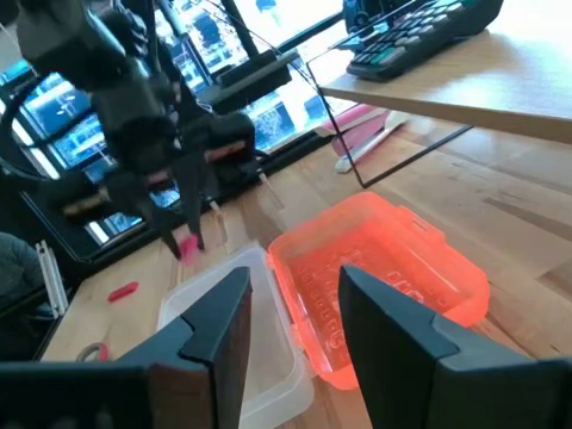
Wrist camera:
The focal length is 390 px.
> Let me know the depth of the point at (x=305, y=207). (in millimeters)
Estimated at 572 millimeters.
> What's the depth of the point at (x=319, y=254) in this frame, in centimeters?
43.3 centimeters.
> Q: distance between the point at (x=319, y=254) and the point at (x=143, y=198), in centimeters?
Roughly 20.1 centimeters.
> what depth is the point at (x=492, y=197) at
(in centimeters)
37.9 centimeters, roughly.
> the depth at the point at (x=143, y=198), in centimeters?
Maybe 33.1 centimeters.
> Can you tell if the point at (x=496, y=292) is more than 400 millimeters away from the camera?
no
